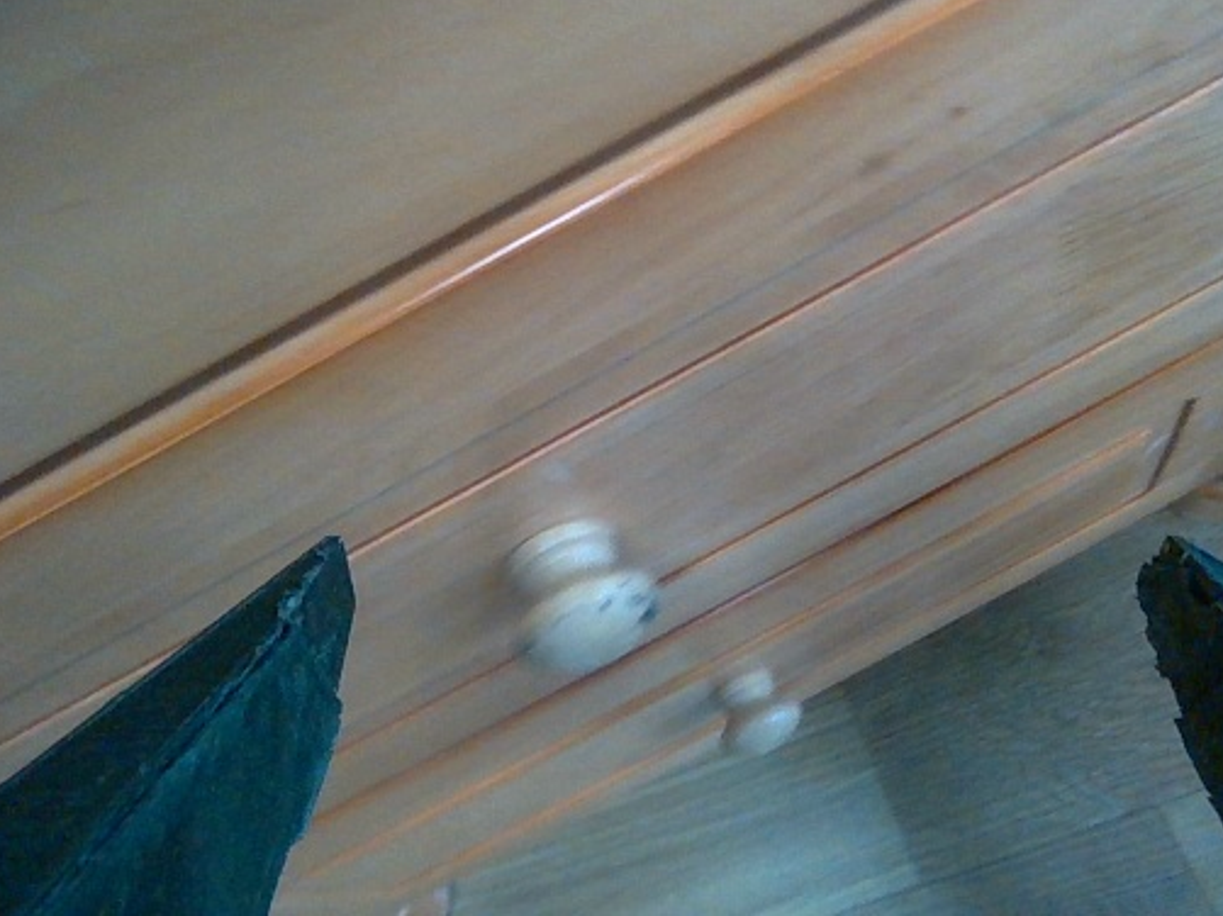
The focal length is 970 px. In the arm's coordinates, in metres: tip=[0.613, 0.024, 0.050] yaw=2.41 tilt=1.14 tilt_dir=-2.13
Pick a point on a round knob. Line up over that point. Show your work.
Round knob: at (590, 612)
Spot straight below the gripper: (974, 873)
Offset right in the picture ≈ -0.035 m
Offset up in the picture ≈ 0.013 m
Picture right, in the arm's axes = (cos(yaw), sin(yaw)) = (cos(2.41), sin(2.41)) = (-0.744, 0.668)
Picture up, in the arm's axes = (-sin(yaw), cos(yaw)) = (-0.668, -0.744)
Move = offset right · picture right + offset up · picture up = -0.035 · (-0.744, 0.668) + 0.013 · (-0.668, -0.744) = (0.017, -0.033) m
Target = tip + move = (0.613, 0.024) + (0.017, -0.033) = (0.630, -0.009) m
Distance to move = √(0.017² + (-0.033)²) = 0.037 m
Lined up before moving (within 0.02 m)? 0.037 ≥ 0.02, so no
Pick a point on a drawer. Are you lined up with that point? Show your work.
Drawer: at (900, 576)
Spot straight below the gripper: (974, 873)
Offset right in the picture ≈ 0.003 m
Offset up in the picture ≈ 0.055 m
Picture right, in the arm's axes = (cos(yaw), sin(yaw)) = (cos(2.41), sin(2.41)) = (-0.744, 0.668)
Picture up, in the arm's axes = (-sin(yaw), cos(yaw)) = (-0.668, -0.744)
Move = offset right · picture right + offset up · picture up = 0.003 · (-0.744, 0.668) + 0.055 · (-0.668, -0.744) = (-0.039, -0.039) m
Target = tip + move = (0.613, 0.024) + (-0.039, -0.039) = (0.574, -0.015) m
Distance to move = √((-0.039)² + (-0.039)²) = 0.055 m
Lined up (within 0.02 m)? 0.055 ≥ 0.02, so no
